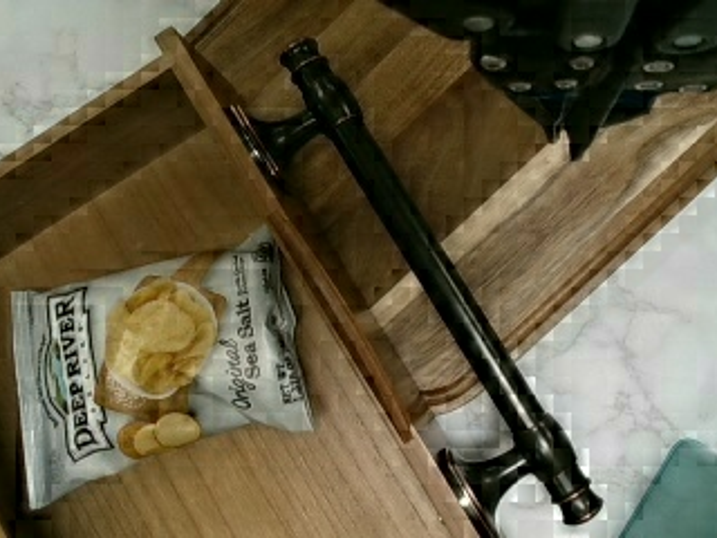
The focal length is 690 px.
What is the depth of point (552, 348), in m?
0.463
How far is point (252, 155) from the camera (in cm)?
37.8
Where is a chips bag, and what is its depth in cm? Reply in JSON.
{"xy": [155, 353], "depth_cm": 38.7}
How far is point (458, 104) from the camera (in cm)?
46.7
